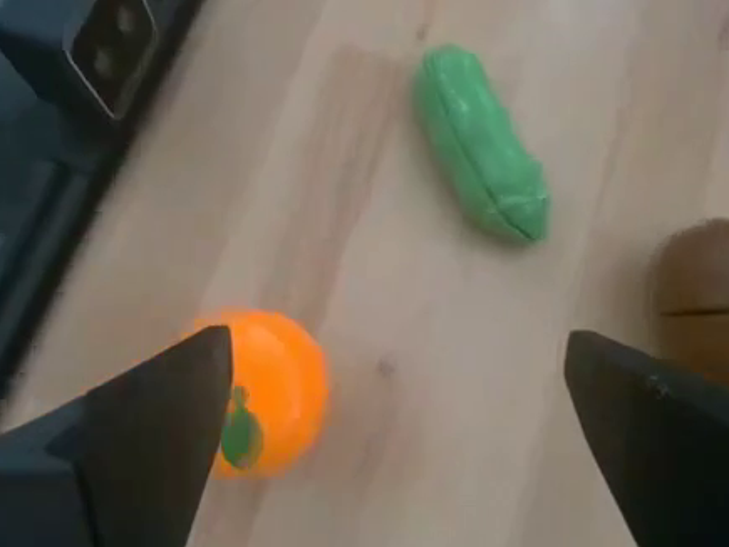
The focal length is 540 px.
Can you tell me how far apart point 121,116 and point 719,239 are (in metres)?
0.23

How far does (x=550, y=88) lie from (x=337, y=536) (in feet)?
0.68

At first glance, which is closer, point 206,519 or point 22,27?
point 22,27

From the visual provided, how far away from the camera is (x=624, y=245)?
23.4 cm

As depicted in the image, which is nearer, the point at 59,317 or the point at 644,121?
the point at 59,317

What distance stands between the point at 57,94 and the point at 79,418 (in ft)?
0.53

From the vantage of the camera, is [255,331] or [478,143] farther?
[478,143]

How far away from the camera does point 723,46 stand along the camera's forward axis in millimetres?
262

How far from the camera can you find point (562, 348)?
221mm

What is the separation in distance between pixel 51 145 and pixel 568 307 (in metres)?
0.22

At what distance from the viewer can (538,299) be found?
22.4cm

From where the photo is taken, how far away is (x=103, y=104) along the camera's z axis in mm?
193

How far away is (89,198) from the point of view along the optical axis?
210 mm

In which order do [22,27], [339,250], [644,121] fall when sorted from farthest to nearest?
[644,121]
[339,250]
[22,27]

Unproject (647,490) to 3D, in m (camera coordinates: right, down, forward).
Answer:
(0.045, 0.034, 0.086)

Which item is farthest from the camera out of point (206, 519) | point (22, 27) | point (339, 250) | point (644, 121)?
point (644, 121)

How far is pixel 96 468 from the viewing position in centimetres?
6.2

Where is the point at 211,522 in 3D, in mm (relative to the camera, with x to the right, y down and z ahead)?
(-55, 89, 193)

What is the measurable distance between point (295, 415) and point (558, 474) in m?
0.11

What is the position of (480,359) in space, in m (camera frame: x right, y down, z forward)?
(0.046, 0.034, 0.217)

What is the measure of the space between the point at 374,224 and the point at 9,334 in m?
0.14

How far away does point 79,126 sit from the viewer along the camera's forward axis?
0.679ft

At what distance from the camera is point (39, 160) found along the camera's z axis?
0.683 ft
